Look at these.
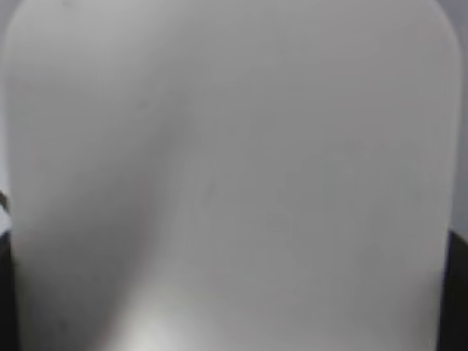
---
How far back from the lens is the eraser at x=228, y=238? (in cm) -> The depth at the eraser at x=228, y=238 is 9.9 centimetres.
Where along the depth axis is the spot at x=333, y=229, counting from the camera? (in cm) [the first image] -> The distance between the lens and the spot at x=333, y=229 is 9.9 centimetres.
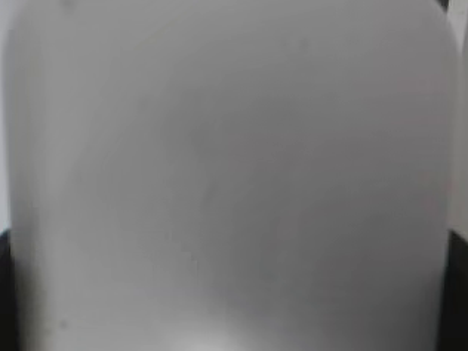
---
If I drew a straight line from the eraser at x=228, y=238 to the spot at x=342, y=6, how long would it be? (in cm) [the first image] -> The straight-line distance between the eraser at x=228, y=238 and the spot at x=342, y=6 is 3.4 centimetres.
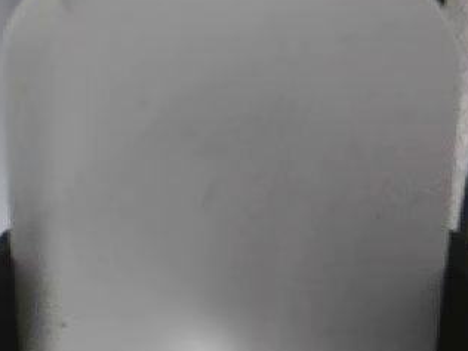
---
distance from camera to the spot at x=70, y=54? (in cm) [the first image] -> From where the picture was taken, the spot at x=70, y=54 is about 9.4 centimetres away.
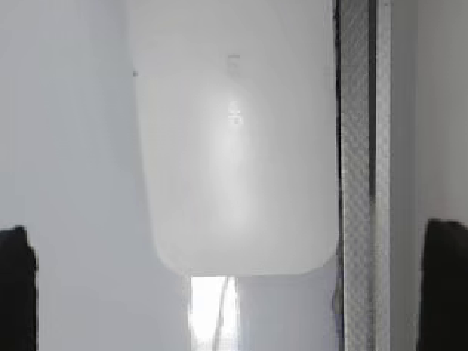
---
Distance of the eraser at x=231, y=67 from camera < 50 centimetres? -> Yep.
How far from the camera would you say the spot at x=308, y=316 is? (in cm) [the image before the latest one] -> The depth of the spot at x=308, y=316 is 10.2 centimetres.
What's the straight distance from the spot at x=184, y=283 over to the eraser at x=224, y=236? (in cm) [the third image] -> Straight-line distance, the spot at x=184, y=283 to the eraser at x=224, y=236: 0.9 centimetres.
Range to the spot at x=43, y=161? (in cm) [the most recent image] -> The picture puts the spot at x=43, y=161 at a depth of 26.5 centimetres.
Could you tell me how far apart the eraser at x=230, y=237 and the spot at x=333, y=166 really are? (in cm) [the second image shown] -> The distance from the eraser at x=230, y=237 to the spot at x=333, y=166 is 1.7 centimetres.
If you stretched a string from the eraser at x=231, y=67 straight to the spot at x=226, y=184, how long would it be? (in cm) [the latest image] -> The real-world distance between the eraser at x=231, y=67 and the spot at x=226, y=184 is approximately 4.0 centimetres.
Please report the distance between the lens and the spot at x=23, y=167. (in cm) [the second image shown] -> The camera is separated from the spot at x=23, y=167 by 9.8 centimetres.
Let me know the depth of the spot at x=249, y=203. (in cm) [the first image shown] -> From where the picture was taken, the spot at x=249, y=203 is about 9.8 centimetres away.
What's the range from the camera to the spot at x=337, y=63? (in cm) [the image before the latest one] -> The spot at x=337, y=63 is at a depth of 9.4 centimetres.
